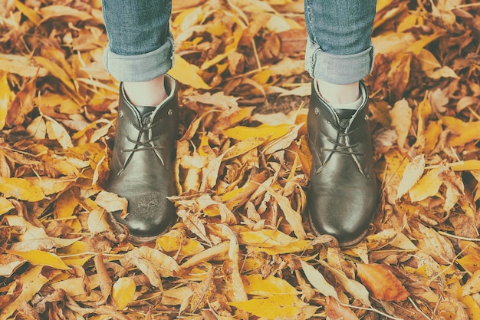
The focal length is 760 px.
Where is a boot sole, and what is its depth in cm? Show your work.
Location: (136, 238)
Endpoints: (115, 228), (166, 232)
Apparent size = √((166 - 115)² + (232 - 228)²) = 51 px
Actual size ≈ 7.7 cm
Distance = focal length · actual size / apparent size = 760 · 7.7 / 51 = 114.7 cm
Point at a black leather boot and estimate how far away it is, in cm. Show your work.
Location: (146, 164)
Endpoints: (139, 242), (166, 75)
Apparent size = √((166 - 139)² + (242 - 75)²) = 169 px
Actual size ≈ 26.0 cm
Distance = focal length · actual size / apparent size = 760 · 26.0 / 169 = 116.9 cm
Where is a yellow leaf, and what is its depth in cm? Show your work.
Location: (258, 131)
Endpoints: (224, 133), (289, 129)
Apparent size = √((289 - 224)² + (133 - 129)²) = 65 px
Actual size ≈ 10.8 cm
Distance = focal length · actual size / apparent size = 760 · 10.8 / 65 = 126.3 cm
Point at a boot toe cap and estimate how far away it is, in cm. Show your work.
Location: (342, 215)
Endpoints: (309, 214), (374, 215)
Apparent size = √((374 - 309)² + (215 - 214)²) = 65 px
Actual size ≈ 9.8 cm
Distance = focal length · actual size / apparent size = 760 · 9.8 / 65 = 114.6 cm
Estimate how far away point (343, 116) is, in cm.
115.1
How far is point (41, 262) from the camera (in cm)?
110.9
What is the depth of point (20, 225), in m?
1.15
